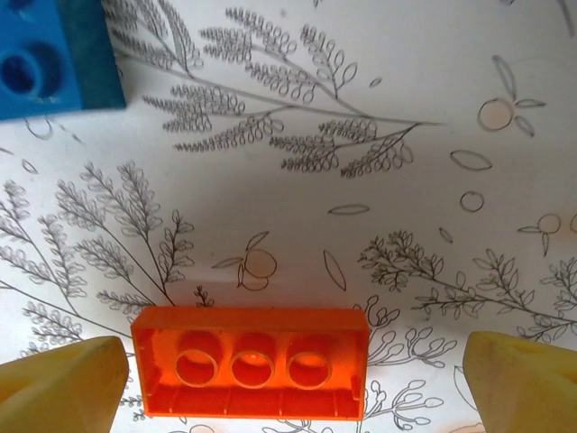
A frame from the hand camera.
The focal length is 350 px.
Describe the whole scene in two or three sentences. A red-orange toy brick lies on a pale surface decorated with line drawings of leafy branches and small round fruit. Part of a blue toy brick shows in the top left corner. Two yellow gripper fingers reach in from the bottom left and bottom right.
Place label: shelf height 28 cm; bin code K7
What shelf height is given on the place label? The shelf height on the label is 28 cm.
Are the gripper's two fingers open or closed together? The fingers are open, with a wide gap between them.
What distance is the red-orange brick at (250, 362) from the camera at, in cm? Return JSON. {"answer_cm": 10.4}
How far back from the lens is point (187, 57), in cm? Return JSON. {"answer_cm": 8.6}
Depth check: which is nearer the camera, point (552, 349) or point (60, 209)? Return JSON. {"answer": "point (552, 349)"}
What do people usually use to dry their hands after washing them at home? A towel
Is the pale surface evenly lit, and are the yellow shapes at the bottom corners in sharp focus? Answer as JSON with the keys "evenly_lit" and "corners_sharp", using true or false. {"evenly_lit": false, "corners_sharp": false}
